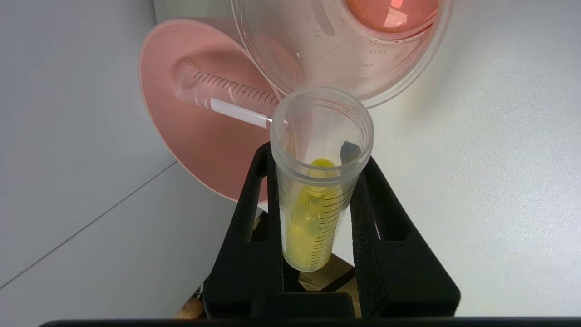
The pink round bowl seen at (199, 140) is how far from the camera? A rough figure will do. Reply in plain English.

That's 11 inches.

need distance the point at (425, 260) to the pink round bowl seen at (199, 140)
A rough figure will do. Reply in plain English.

The distance is about 10 inches.

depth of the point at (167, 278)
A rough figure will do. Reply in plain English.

The camera is 22 inches from the point at (167, 278).

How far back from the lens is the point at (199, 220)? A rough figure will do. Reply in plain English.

I'd estimate 23 inches.

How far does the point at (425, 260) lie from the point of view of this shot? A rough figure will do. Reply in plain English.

3 inches from the camera.

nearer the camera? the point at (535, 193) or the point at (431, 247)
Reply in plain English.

Pretty sure it's the point at (535, 193).

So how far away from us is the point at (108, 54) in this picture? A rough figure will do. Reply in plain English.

It's 11 inches away.

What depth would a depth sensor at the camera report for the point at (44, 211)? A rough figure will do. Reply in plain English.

About 11 inches.

